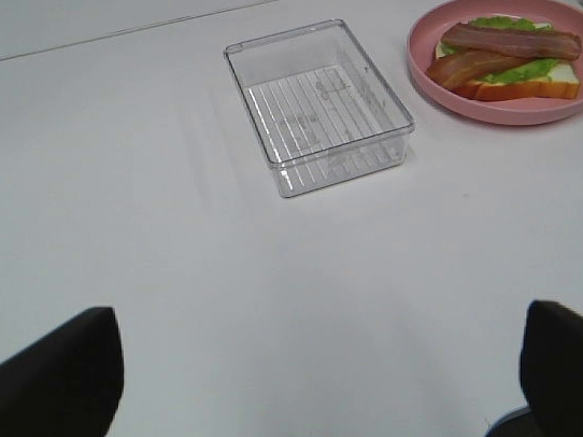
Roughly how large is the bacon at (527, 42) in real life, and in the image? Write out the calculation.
Actual span ≈ 13.9 cm
Endpoints: (442, 36), (581, 47)
Span in pixels = sqrt((581 - 442)^2 + (47 - 36)^2) = 139 px
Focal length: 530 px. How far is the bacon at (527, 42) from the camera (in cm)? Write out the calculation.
Distance from the camera = focal length * actual span / span in pixels = 530 * 13.9 / 139 = 53.0 cm
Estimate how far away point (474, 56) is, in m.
0.537
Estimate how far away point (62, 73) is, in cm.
61.7
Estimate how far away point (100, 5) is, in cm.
71.4
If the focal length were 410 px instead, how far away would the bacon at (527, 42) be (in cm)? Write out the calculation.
Distance from the camera = focal length * actual span / span in pixels = 410 * 13.9 / 139 = 41.0 cm
